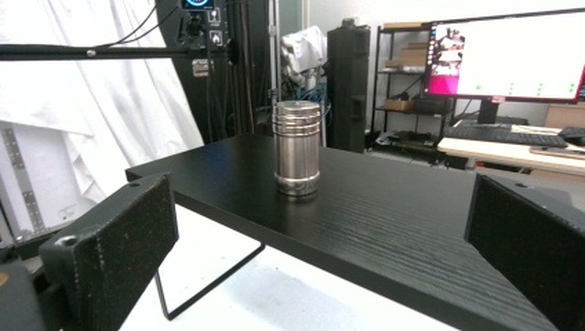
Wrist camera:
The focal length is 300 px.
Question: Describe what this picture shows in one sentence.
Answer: A shiny metal canister stands on a black wood-grain tabletop between two dark gripper fingers, with a monitor, desk and shelving in the background.

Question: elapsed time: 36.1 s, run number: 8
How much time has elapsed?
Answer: The elapsed time is 36.1 s.

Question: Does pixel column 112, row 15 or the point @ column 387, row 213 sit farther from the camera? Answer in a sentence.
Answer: Between pixel column 112, row 15 and the point @ column 387, row 213, the one lying at greater depth is pixel column 112, row 15.

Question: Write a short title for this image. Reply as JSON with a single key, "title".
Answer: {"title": "Metal Canister on a Black Table"}

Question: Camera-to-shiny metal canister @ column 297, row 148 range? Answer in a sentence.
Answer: Looking through the camera, the shiny metal canister @ column 297, row 148 is about 0.8 ft away.

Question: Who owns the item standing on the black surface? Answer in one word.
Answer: Unknown

